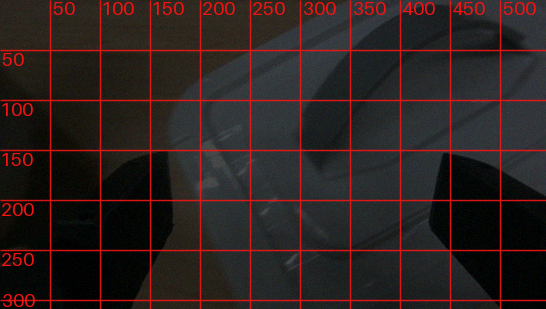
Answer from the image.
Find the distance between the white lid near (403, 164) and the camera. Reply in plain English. Measured from the camera, the white lid near (403, 164) is 16.2 cm away.
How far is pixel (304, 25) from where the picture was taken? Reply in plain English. Pixel (304, 25) appears at a camera distance of 22.5 cm.
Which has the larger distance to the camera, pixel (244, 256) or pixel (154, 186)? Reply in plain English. Of pixel (244, 256) and pixel (154, 186), the one sitting further away is pixel (244, 256).
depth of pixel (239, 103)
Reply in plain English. Judging by eye, pixel (239, 103) is 20.2 cm from the camera.
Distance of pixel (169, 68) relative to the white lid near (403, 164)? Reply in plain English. The distance from the white lid near (403, 164) to pixel (169, 68) is 16.5 cm.
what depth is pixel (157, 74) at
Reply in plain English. In camera coordinates, pixel (157, 74) has a depth of 22.9 cm.
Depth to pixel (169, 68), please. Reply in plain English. Pixel (169, 68) is at a depth of 23.1 cm.
